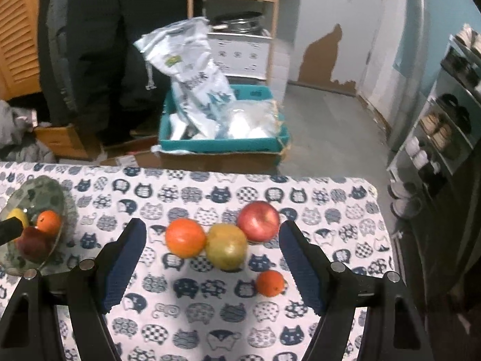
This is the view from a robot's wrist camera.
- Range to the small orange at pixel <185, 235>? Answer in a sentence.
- The scene depth at the small orange at pixel <185, 235> is 312mm.
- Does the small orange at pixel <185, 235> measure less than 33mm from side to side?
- no
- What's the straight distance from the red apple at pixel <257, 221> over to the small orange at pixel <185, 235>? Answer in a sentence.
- The red apple at pixel <257, 221> and the small orange at pixel <185, 235> sit about 115mm from each other.
